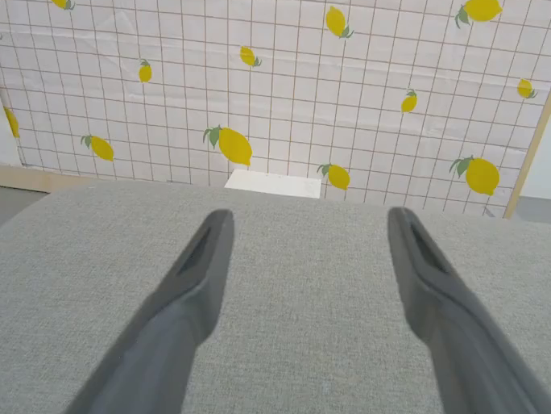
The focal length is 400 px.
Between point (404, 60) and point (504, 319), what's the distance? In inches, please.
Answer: 26.3 inches.
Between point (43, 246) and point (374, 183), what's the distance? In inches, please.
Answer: 30.0 inches.
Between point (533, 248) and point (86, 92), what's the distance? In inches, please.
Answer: 38.1 inches.
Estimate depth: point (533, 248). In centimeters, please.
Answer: 38.0 centimeters.
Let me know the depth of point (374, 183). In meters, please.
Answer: 0.971 meters.
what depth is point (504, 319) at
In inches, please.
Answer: 11.5 inches.
